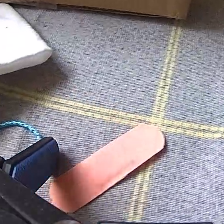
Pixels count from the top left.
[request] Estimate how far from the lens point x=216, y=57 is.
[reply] 0.181 m
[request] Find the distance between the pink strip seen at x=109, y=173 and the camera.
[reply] 0.151 m
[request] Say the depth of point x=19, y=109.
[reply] 0.174 m
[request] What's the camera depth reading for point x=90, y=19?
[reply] 0.206 m
